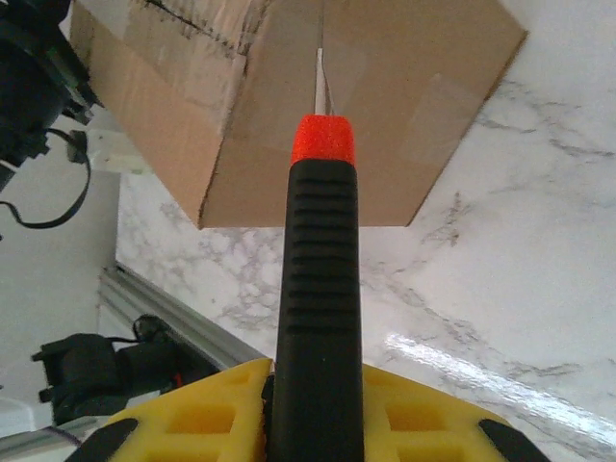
From where the picture was taken, the black-handled knife @ (318,290) is about 6.5cm away.
Between the point at (582,204) and the point at (459,221), the nearer to the camera turns out to be the point at (582,204).
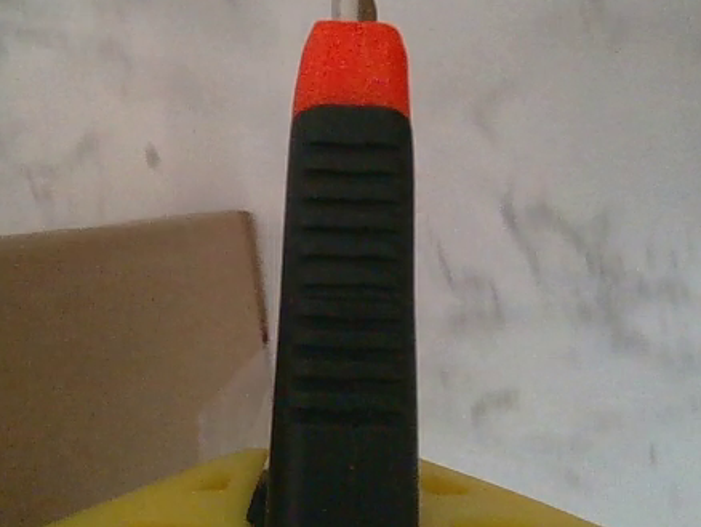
From where the picture was taken, the utility knife @ (343,353) is about 6.5cm away.
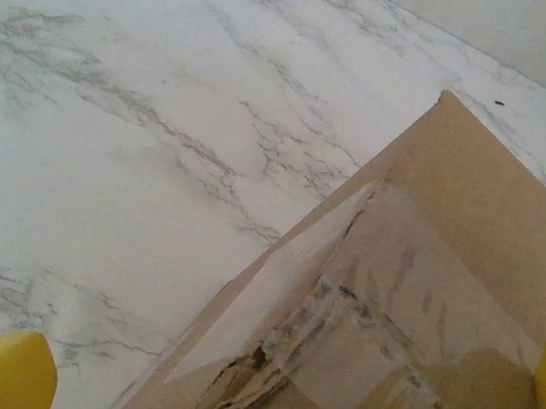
From where the picture was taken, the express box @ (448,290) is about 9.0cm away.
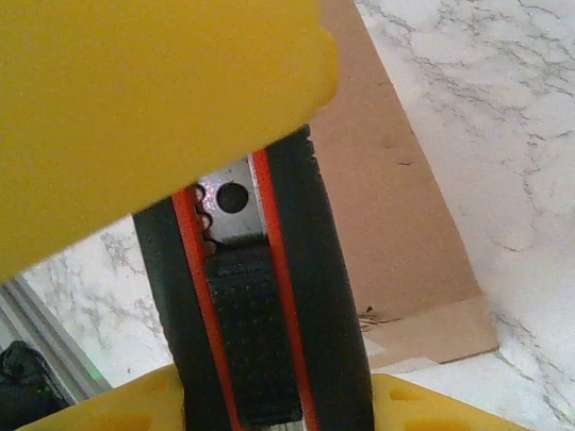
From where the picture was taken, the utility knife @ (253,347) is about 7.5cm away.
